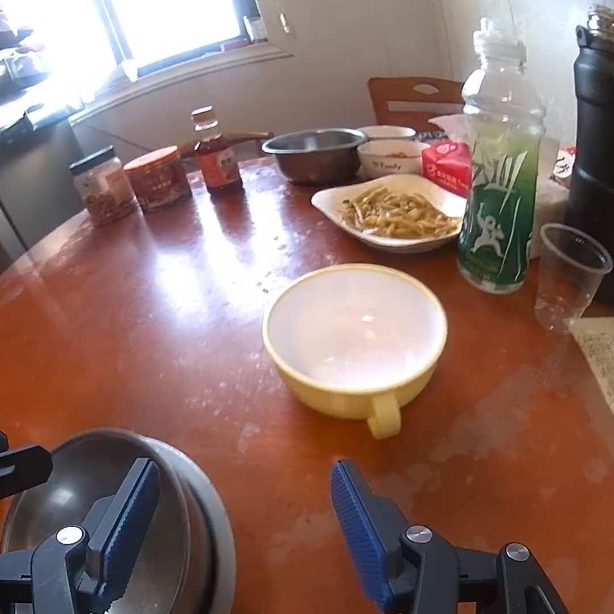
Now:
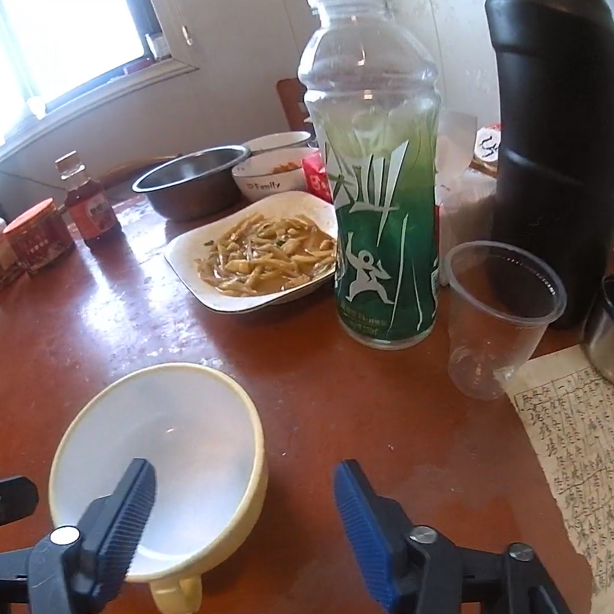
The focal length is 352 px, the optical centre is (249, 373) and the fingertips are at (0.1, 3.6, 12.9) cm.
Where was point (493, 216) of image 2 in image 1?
[565, 216]
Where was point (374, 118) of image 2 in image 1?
[498, 132]
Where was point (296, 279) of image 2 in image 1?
[424, 237]
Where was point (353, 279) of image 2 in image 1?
[478, 235]
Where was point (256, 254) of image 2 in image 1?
[389, 214]
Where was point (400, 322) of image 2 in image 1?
[505, 271]
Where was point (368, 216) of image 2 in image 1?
[495, 194]
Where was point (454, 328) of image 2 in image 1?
[541, 283]
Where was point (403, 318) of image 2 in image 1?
[508, 269]
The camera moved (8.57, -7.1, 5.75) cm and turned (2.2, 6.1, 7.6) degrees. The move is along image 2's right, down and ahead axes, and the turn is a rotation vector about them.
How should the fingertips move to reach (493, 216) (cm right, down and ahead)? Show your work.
Match in image 1: (565, 216)
Lens distortion: too large to triangulate
Depth: about 19.7 cm
Right of the camera: about 18.3 cm
Down from the camera: about -11.8 cm
Offset = (right, down, depth) - fingertips = (18.3, -11.8, 19.7) - (0.1, 3.6, 12.9) = (18.2, -15.4, 6.8) cm
Between the fingers? no
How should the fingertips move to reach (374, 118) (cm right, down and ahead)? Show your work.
Match in image 1: (498, 132)
Lens distortion: too large to triangulate
Depth: about 11.3 cm
Right of the camera: about 5.3 cm
Down from the camera: about -10.8 cm
Offset = (right, down, depth) - fingertips = (5.3, -10.8, 11.3) - (0.1, 3.6, 12.9) = (5.2, -14.4, -1.6) cm
Between the fingers? no
